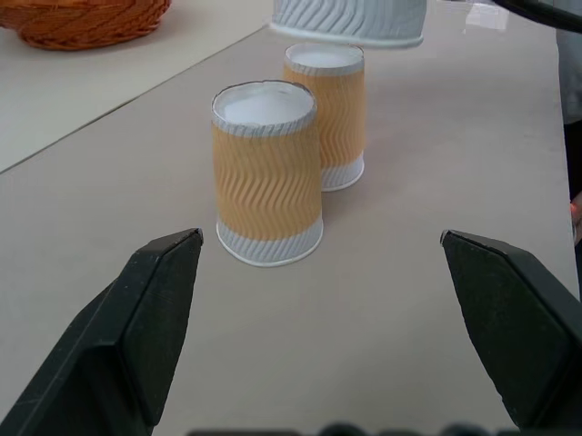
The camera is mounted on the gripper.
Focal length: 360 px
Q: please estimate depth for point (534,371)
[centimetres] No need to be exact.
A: 7 centimetres
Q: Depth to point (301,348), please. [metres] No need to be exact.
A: 0.17 metres
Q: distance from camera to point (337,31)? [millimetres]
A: 140 millimetres
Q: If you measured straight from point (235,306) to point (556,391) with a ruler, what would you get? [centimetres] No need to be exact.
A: 15 centimetres
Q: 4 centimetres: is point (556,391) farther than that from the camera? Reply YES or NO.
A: YES
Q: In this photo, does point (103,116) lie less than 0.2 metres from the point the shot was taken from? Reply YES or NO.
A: NO
